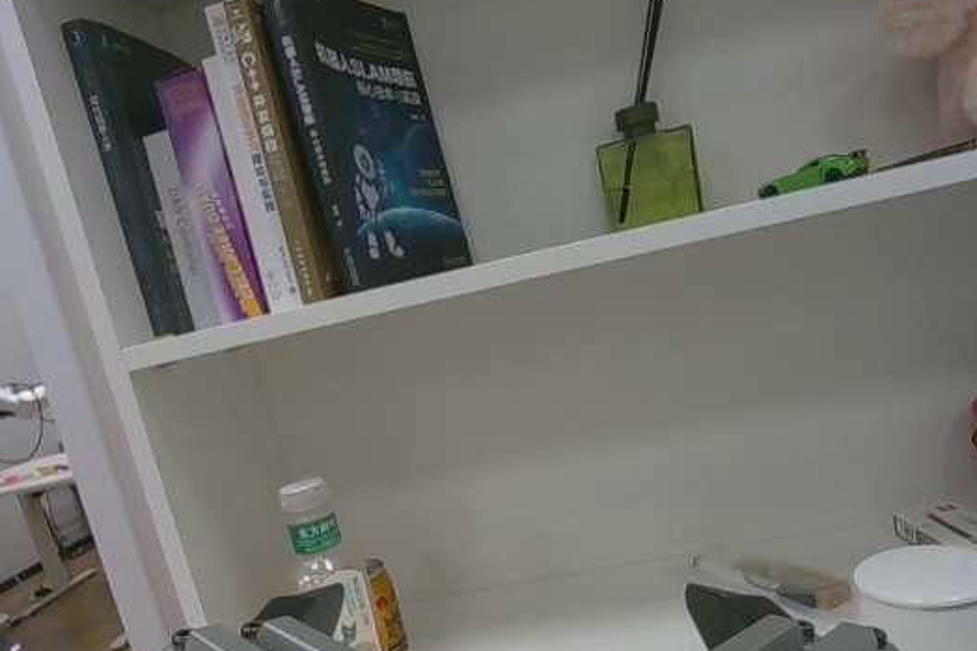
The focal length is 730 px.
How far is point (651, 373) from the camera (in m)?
0.75
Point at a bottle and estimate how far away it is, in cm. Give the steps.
Position in the image: (647, 168)
Endpoints: (601, 172), (694, 154)
Apparent span = sqrt((694 - 601)^2 + (172 - 154)^2) = 95 px
Actual span ≈ 8.5 cm
Distance = focal length * actual span / apparent span = 730 * 8.5 / 95 = 65.3 cm
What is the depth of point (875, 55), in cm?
66.7
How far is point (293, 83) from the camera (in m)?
0.55
